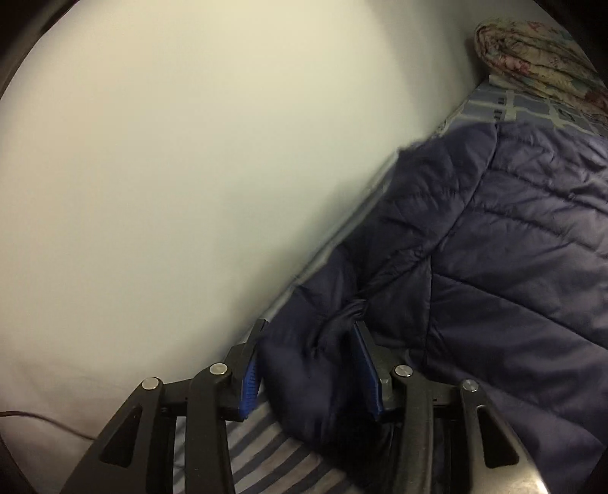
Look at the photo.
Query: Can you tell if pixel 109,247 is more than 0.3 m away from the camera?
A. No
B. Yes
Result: A.
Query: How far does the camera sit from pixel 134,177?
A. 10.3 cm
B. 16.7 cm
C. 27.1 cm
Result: B.
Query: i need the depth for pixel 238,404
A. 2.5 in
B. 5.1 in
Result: A.
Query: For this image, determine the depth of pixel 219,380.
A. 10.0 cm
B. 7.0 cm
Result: B.
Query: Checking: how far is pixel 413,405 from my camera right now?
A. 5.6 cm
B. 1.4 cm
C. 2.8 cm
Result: A.
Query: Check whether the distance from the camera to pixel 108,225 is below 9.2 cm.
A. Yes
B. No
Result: B.
